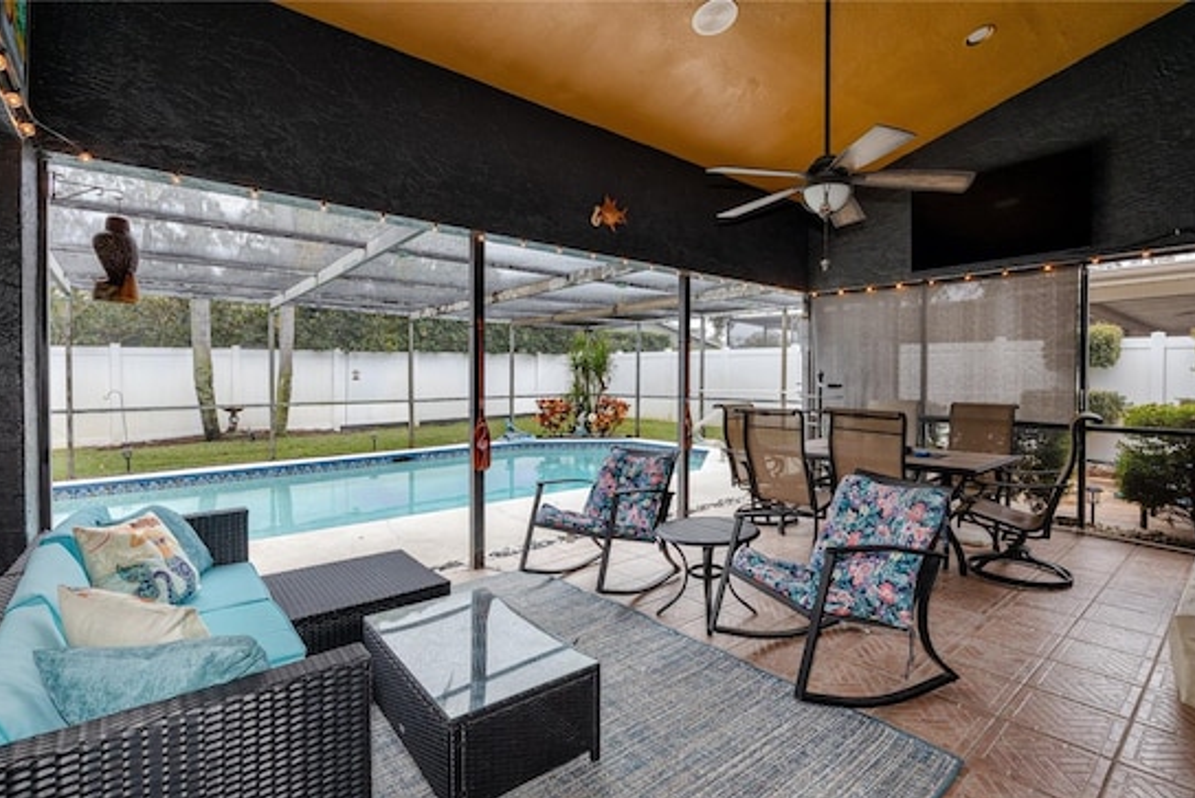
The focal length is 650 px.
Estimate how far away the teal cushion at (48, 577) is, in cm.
203.4
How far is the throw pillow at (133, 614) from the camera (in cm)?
164.4
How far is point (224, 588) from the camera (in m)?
2.78
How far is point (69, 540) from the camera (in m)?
2.69
